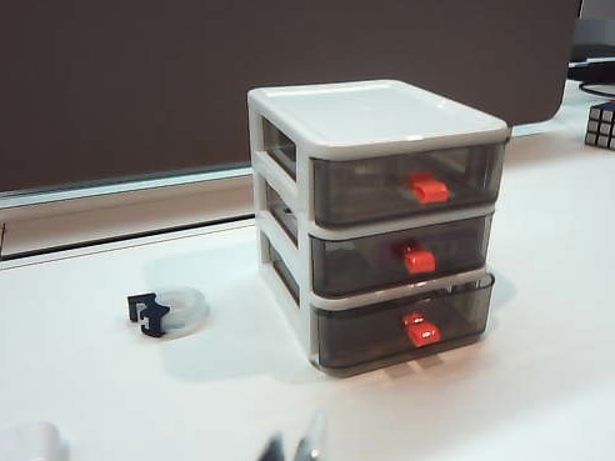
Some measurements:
Query: Okay, the spot at (79,456) versus the spot at (268,374): which one's closer to the camera?
Result: The spot at (79,456).
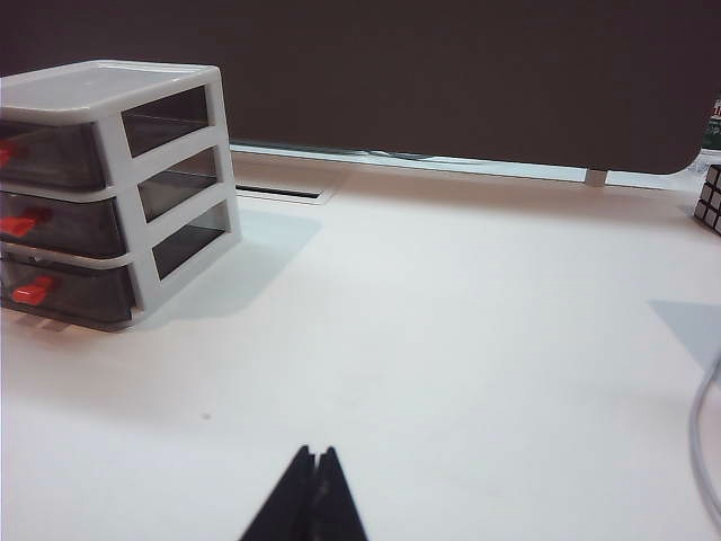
Query: Okay, the spot at (416,493) versus the spot at (228,216): which one's closer to the camera?
Result: The spot at (416,493).
